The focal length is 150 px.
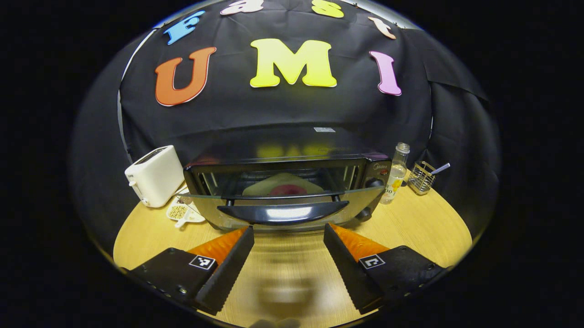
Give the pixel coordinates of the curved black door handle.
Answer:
(283, 212)

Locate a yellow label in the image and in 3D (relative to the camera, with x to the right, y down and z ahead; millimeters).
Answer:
[394, 185], at (248, 49, 281)

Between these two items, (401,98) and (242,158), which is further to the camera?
(401,98)

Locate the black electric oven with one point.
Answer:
(287, 191)

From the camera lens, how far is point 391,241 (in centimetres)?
21.3

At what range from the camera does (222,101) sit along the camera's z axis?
1.362 ft

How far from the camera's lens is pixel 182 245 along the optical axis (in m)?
0.206

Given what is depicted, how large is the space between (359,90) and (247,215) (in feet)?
1.950

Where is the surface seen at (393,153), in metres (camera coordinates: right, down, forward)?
(0.521, -0.080, 0.604)

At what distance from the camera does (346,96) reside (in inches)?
18.03

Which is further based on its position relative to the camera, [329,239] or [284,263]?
[284,263]

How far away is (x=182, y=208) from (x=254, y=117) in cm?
39.4

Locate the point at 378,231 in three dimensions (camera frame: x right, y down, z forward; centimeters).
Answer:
(19.0, 15.8, 24.6)

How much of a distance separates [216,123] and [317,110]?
364 mm

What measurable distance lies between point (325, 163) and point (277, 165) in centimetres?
6.1

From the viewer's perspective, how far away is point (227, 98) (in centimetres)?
41.4

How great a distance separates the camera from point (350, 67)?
1.331 feet

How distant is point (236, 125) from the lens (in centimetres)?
46.1

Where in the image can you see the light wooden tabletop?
(410,232)

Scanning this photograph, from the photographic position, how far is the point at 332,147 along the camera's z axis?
216 millimetres

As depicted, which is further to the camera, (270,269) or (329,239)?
(270,269)
